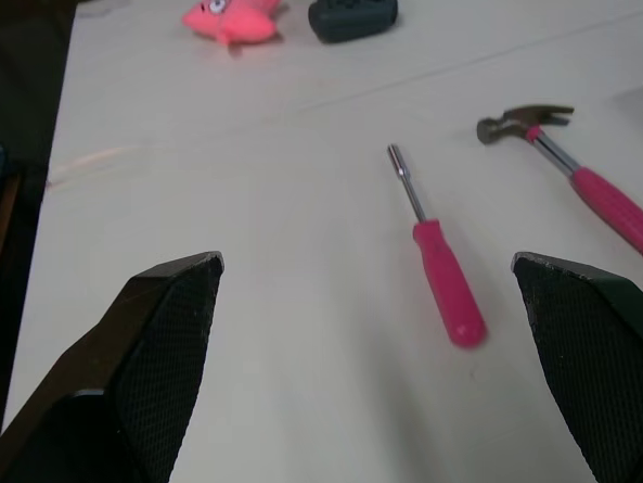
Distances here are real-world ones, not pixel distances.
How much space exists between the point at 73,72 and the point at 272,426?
505 mm

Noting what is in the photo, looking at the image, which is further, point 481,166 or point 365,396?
point 481,166

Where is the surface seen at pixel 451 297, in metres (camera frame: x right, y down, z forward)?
(0.071, 0.030, 0.229)

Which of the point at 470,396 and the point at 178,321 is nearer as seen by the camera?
the point at 178,321

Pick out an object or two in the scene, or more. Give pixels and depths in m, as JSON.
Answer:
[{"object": "pink-handled screwdriver", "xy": [438, 261], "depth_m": 0.243}]

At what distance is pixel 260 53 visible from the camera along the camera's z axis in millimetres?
463

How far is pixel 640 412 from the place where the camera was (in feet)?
0.20

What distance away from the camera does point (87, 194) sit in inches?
14.41

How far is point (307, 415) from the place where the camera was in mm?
218

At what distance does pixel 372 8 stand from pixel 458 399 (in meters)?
0.40

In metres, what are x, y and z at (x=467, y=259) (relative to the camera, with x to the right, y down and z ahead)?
(0.091, 0.011, 0.261)

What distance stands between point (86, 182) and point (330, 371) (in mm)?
286

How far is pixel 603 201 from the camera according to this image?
0.26 m

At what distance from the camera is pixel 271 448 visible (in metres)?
0.21

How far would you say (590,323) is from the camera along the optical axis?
0.07 meters

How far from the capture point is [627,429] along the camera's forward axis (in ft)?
0.21

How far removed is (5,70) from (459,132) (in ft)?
3.39

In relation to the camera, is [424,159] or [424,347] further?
[424,159]
